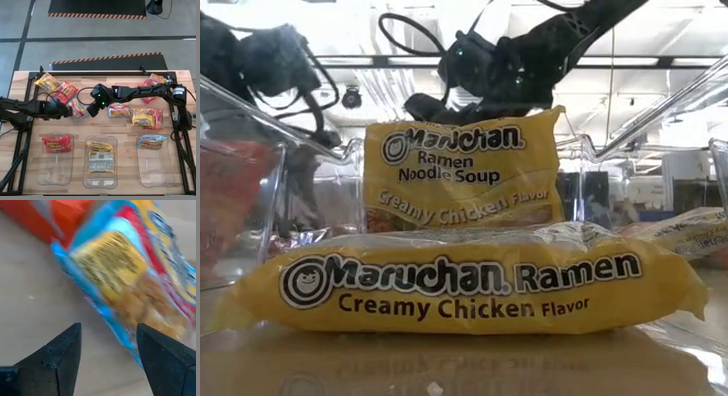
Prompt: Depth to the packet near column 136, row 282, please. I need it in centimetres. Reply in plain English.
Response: Roughly 10.8 centimeters.

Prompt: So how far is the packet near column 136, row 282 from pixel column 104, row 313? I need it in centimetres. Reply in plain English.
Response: Roughly 2.8 centimeters in a straight line.

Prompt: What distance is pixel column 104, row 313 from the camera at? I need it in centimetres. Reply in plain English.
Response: Its depth is about 11.3 centimeters.

